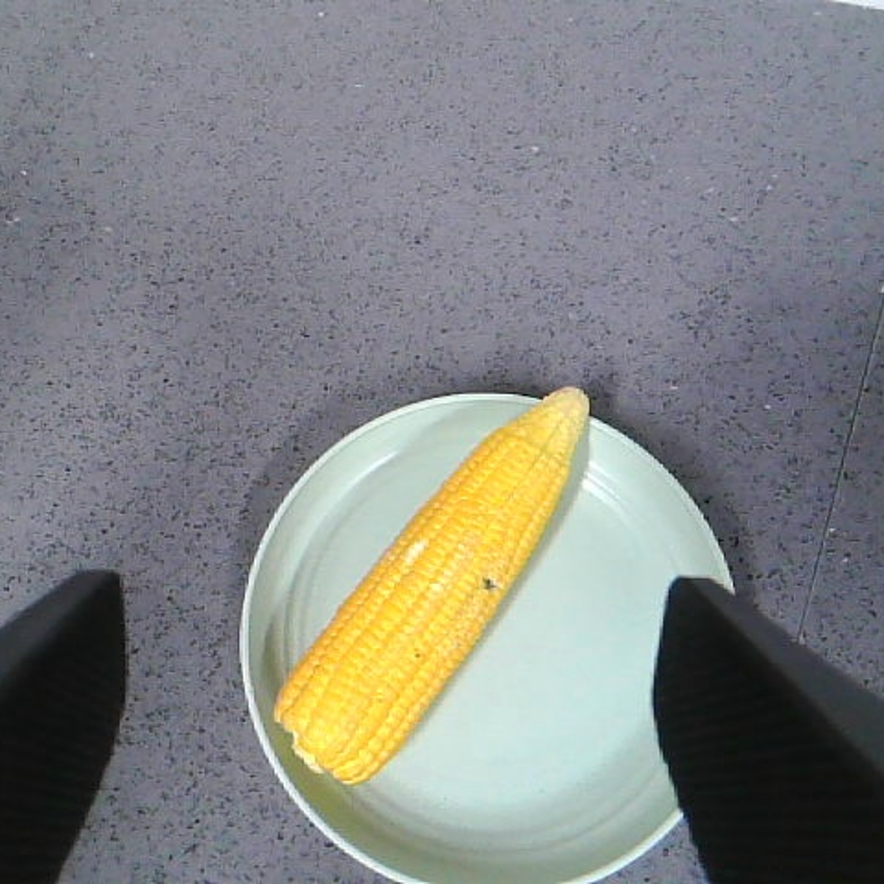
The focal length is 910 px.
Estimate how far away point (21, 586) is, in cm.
41.3
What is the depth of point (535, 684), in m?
0.37
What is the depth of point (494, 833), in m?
0.34
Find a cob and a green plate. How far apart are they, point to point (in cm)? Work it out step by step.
Cob: pixel (376, 667), depth ~ 33.5 cm
Green plate: pixel (529, 781), depth ~ 35.4 cm
Offset in the image plane ~ 7.6 cm
Depth offset = 35.4 - 33.5 = 1.9 cm
Total distance = sqrt(offset in the image plane**2 + depth offset**2) = sqrt(7.6**2 + 1.9**2) = 7.8 cm
